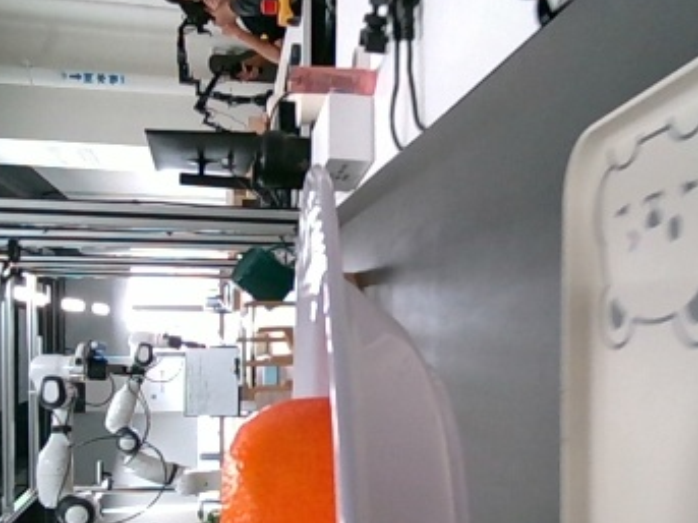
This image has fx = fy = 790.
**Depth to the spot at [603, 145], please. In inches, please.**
15.9 inches

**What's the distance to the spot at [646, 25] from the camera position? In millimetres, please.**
377 millimetres

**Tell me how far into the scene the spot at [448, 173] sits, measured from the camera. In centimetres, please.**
69.7 centimetres

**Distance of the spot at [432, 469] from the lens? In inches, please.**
6.6 inches

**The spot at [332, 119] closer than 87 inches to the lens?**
yes

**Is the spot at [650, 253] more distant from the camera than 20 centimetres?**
yes

